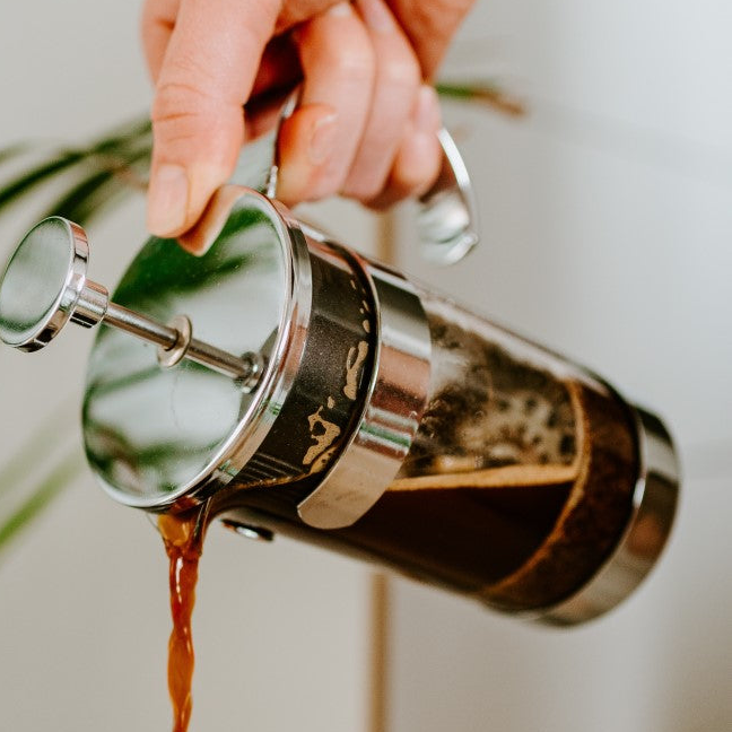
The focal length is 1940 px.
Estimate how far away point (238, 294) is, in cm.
47.0
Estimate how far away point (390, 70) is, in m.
0.634
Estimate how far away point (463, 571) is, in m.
0.538
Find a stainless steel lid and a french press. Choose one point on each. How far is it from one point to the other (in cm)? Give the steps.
Stainless steel lid: at (189, 398), depth ≈ 46.8 cm
French press: at (353, 403), depth ≈ 47.8 cm
Difference in the image plane ≈ 4.0 cm
Depth difference = 47.8 − 46.8 = 1.0 cm
Straight-line distance = √(difference in the image plane² + depth difference²) = √(4.0² + 1.0²) = 4.1 cm
